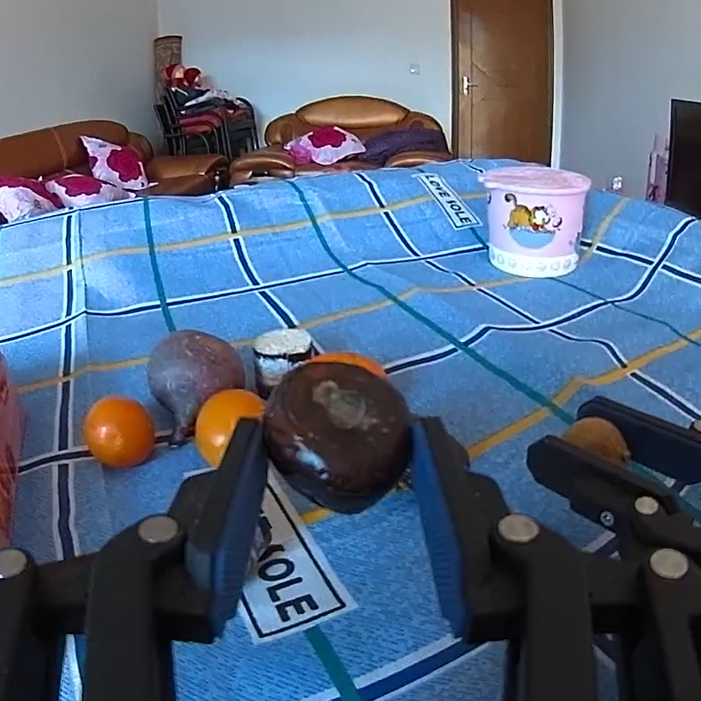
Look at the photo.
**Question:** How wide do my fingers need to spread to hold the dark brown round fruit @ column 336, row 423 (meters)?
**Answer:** 0.035

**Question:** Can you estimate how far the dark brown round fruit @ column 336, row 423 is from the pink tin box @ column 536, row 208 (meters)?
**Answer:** 0.349

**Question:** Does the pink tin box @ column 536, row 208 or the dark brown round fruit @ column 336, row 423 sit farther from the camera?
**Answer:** pink tin box

